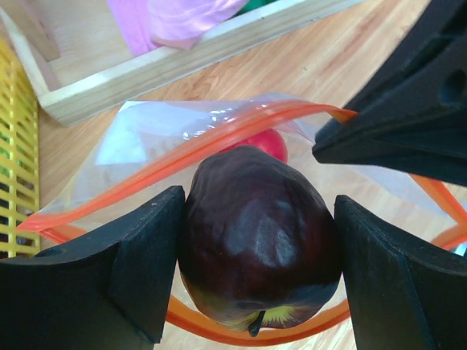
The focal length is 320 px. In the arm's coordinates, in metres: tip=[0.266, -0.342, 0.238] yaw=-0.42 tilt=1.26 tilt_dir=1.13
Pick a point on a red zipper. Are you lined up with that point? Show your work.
Red zipper: at (193, 145)
Going straight down, the gripper lands at: (260, 198)
Offset right in the picture ≈ -0.028 m
Offset up in the picture ≈ 0.005 m
Picture right, in the arm's axes = (cos(yaw), sin(yaw)) = (cos(-0.42), sin(-0.42)) = (0.913, -0.408)
Picture up, in the arm's axes = (-sin(yaw), cos(yaw)) = (0.408, 0.913)
Move = offset right * picture right + offset up * picture up = -0.028 * (0.913, -0.408) + 0.005 * (0.408, 0.913) = (-0.024, 0.016) m
Target = tip + move = (0.266, -0.342) + (-0.024, 0.016) = (0.242, -0.326) m
Length of the move = sqrt((-0.024)^2 + 0.016^2) = 0.029 m
Lined up (within 0.02 m)? 0.029 >= 0.02, so no
